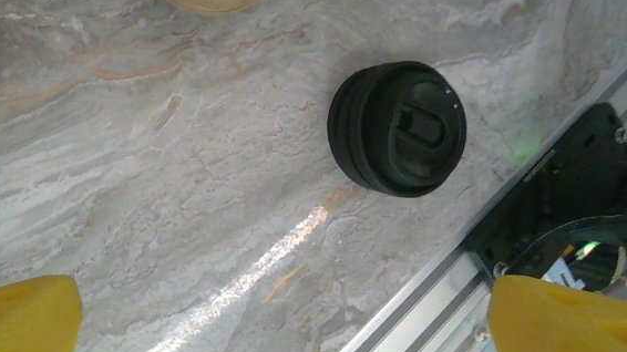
The depth of the ribbed black lid near column 397, row 128 is 26.3 centimetres.
The ribbed black lid near column 397, row 128 has a width of 9.0 centimetres.
